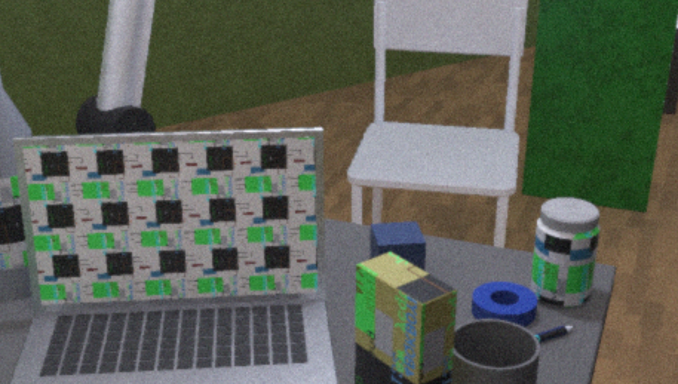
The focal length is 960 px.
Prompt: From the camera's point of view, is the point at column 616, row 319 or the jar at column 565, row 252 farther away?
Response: Farther: the point at column 616, row 319

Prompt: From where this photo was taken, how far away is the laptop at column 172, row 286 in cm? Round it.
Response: 105 centimetres.

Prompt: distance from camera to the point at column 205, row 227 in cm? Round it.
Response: Its depth is about 103 centimetres.

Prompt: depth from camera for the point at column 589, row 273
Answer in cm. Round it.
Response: Around 106 centimetres.

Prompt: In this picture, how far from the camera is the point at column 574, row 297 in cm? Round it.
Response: Depth: 106 centimetres.

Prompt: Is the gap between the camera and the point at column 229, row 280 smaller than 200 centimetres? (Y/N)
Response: Y

